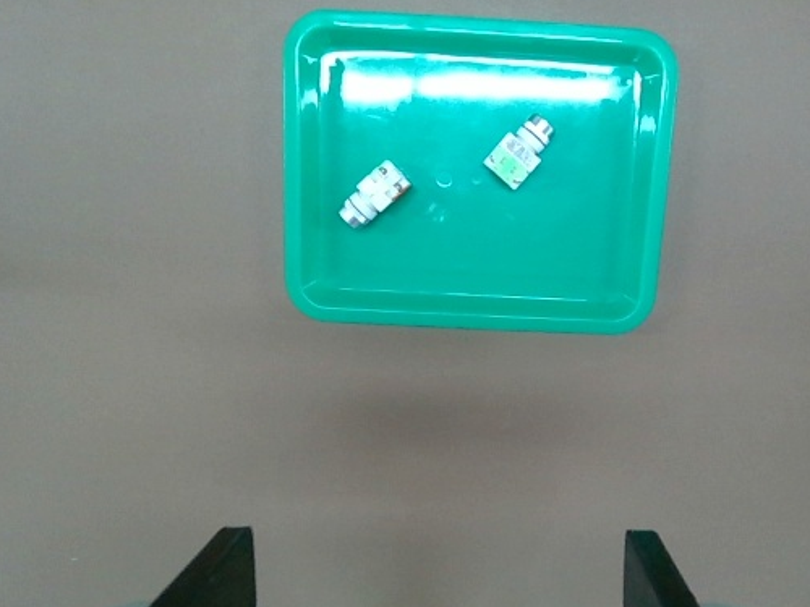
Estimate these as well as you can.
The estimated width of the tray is 33.2 centimetres.
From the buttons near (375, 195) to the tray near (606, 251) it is 21.8 centimetres.
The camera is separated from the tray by 58.8 centimetres.
